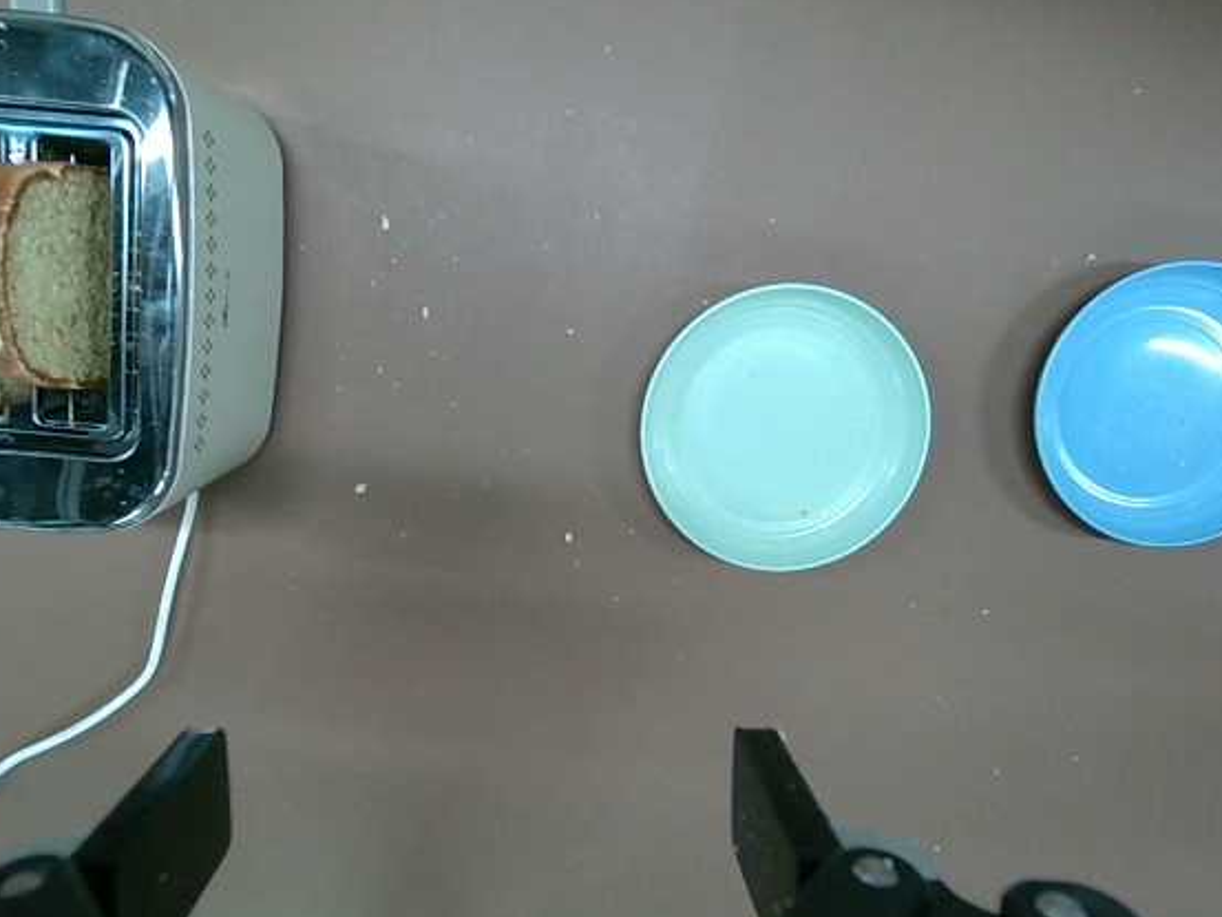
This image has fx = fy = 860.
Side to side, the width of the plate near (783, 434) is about 19.7 cm.
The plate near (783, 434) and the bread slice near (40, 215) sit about 46.2 cm from each other.
